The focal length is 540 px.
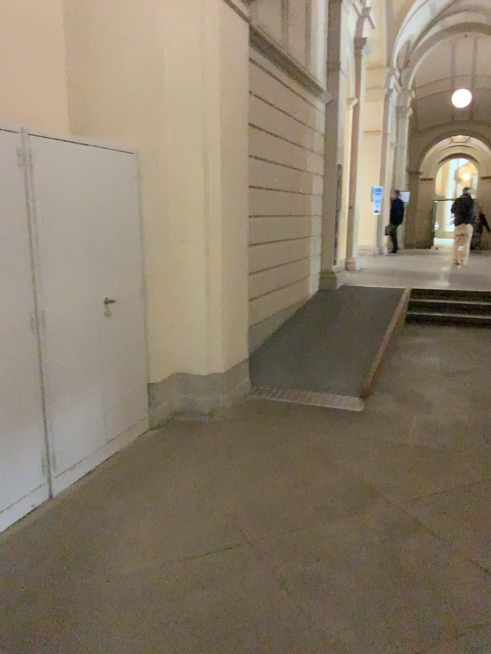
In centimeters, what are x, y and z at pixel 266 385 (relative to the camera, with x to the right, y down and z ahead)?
(17, 52, 467)

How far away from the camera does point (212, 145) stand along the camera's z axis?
371 centimetres

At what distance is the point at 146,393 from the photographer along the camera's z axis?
3824 millimetres

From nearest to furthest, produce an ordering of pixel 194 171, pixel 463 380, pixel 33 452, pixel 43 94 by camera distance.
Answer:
pixel 33 452, pixel 43 94, pixel 194 171, pixel 463 380

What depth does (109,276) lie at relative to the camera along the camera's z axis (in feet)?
10.8

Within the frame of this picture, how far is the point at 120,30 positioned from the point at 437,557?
343 cm

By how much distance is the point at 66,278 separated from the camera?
2.91 m

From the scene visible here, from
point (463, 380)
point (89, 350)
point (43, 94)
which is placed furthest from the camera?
point (463, 380)

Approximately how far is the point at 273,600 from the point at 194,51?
330cm

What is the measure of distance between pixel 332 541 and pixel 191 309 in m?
1.98

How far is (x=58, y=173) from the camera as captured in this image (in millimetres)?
2793

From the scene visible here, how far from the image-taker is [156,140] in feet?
11.8

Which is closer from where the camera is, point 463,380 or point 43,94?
point 43,94

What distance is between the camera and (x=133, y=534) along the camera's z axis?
2584 mm

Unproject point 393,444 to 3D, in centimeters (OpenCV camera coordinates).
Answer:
(97, 79, 360)

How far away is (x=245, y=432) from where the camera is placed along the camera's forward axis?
381 centimetres

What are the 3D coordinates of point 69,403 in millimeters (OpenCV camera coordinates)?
(-977, 433, 2998)

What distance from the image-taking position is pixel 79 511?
278cm

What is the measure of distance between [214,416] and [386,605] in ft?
6.91

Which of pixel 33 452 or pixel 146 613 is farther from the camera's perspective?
pixel 33 452

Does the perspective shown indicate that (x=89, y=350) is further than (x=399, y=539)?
Yes

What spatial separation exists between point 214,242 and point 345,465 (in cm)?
173

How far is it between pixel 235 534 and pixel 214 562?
231 millimetres
